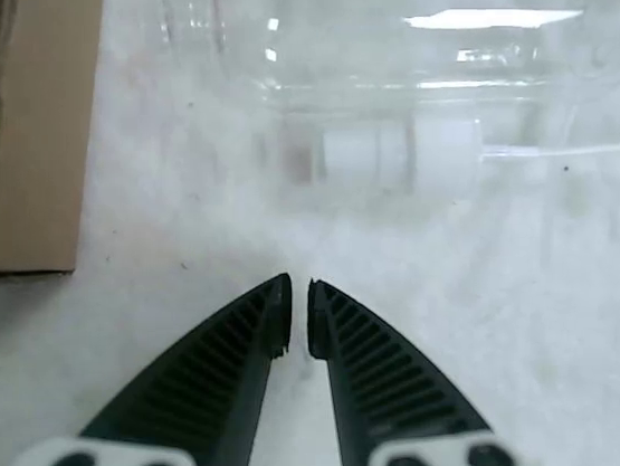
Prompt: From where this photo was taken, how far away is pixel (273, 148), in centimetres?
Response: 14.5

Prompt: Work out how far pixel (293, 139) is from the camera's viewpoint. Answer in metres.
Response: 0.145

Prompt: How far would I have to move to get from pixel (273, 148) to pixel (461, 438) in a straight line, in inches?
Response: 3.7

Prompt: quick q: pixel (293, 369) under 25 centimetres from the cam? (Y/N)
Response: Y

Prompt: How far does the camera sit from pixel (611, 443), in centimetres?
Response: 14.4

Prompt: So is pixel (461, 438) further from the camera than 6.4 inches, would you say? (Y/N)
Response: N

